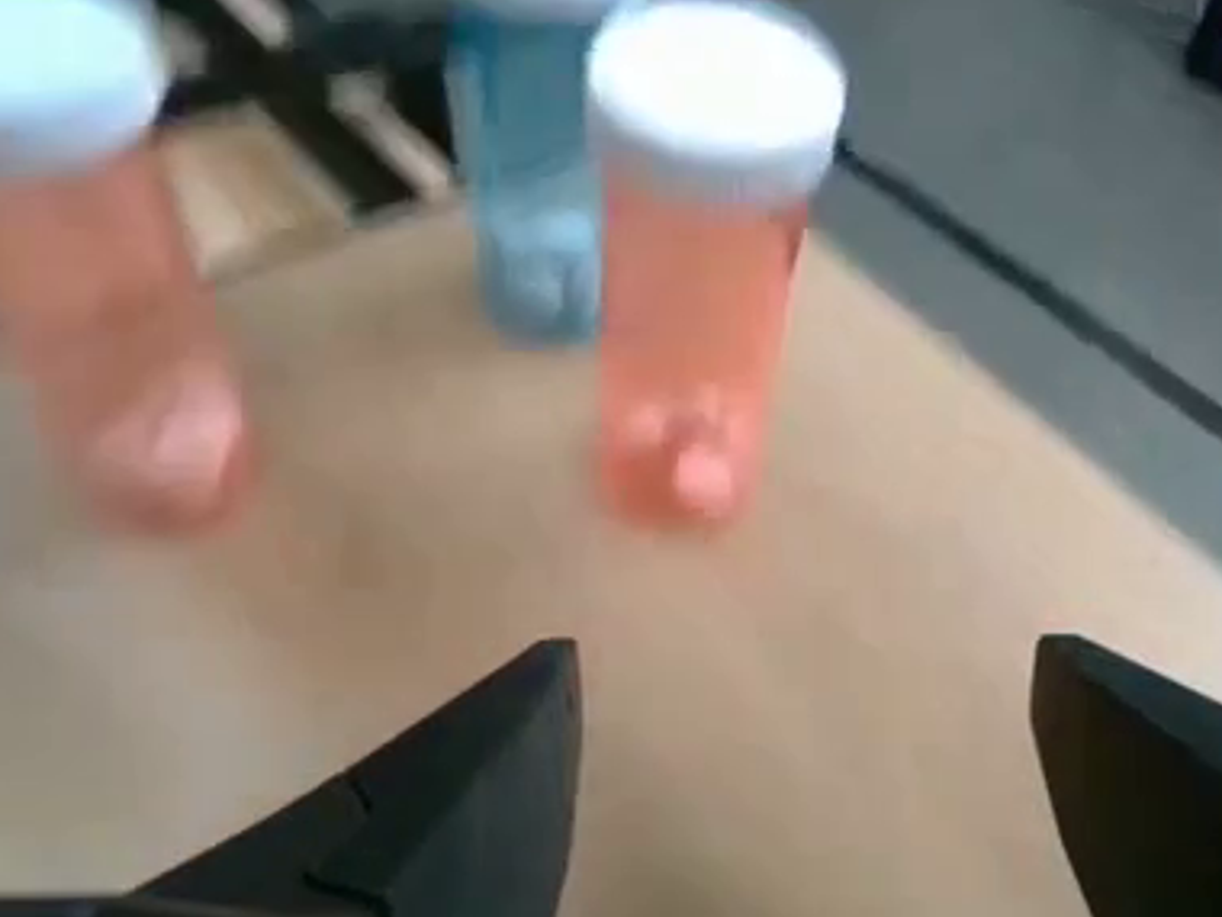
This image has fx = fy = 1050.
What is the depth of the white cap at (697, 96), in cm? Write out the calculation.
True size ~ 2.5 cm
Opposite edges: (590, 96), (844, 96)
Apparent size = 844 - 590 = 254 px
Depth = focal length * true size / apparent size = 1050 * 2.5 / 254 = 10.3 cm
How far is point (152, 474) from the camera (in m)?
0.131
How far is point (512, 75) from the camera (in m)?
0.132
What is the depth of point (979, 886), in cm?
11.7
